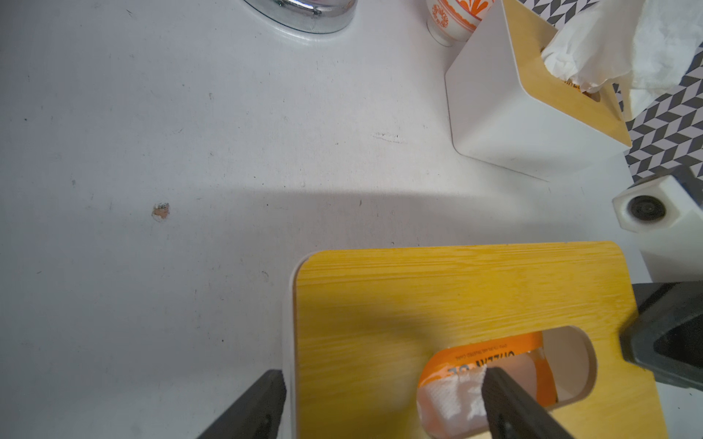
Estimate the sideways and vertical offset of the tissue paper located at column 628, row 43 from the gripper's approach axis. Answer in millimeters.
Right 231 mm, up 136 mm.
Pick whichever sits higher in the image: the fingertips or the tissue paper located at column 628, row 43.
The tissue paper located at column 628, row 43.
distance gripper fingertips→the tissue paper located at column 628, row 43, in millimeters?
About 342 mm.
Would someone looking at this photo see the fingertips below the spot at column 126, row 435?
No.
